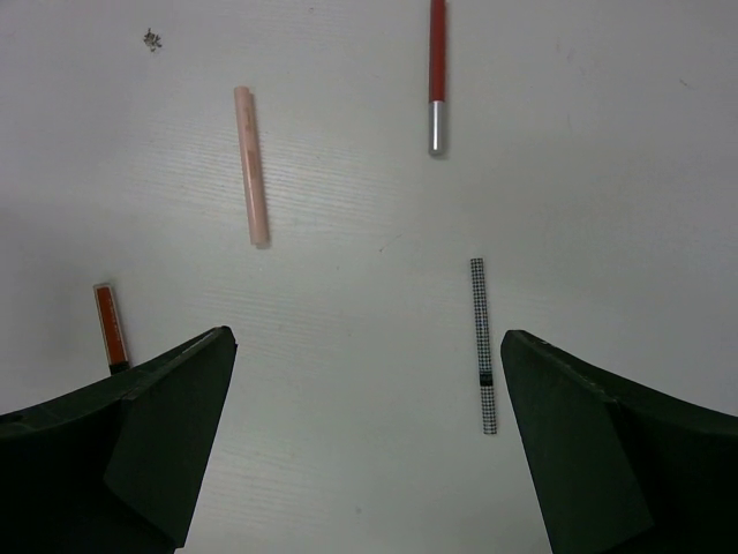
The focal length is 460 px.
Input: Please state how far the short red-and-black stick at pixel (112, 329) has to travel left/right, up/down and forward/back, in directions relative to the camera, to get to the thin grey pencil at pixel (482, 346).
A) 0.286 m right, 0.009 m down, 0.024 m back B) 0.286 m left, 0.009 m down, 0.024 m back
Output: A) 0.286 m right, 0.009 m down, 0.024 m back
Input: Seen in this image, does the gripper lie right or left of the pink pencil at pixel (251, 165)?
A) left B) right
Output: B) right
